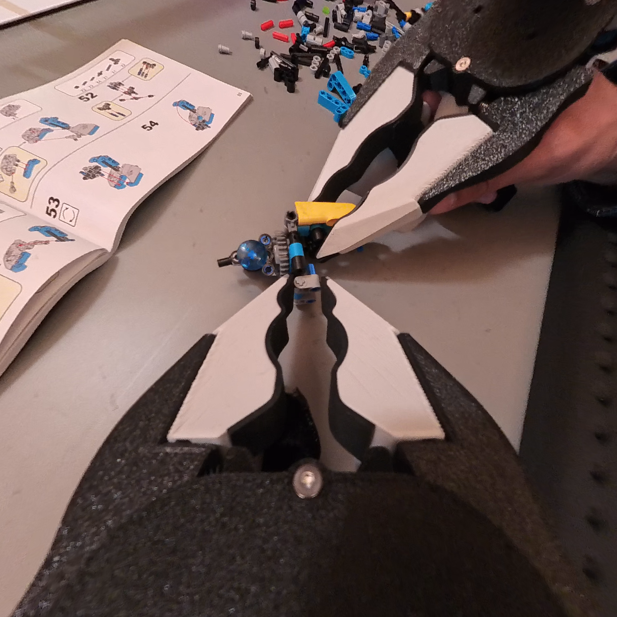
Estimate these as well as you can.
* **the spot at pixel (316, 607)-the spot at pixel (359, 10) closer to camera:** the spot at pixel (316, 607)
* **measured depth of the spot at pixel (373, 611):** 3.8 cm
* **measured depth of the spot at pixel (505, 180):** 14.7 cm
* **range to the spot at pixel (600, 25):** 9.8 cm
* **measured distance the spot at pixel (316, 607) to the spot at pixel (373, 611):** 0.8 cm
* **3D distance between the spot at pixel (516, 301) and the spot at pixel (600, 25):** 14.9 cm
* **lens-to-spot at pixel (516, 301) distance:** 19.9 cm
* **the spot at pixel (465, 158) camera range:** 12.1 cm
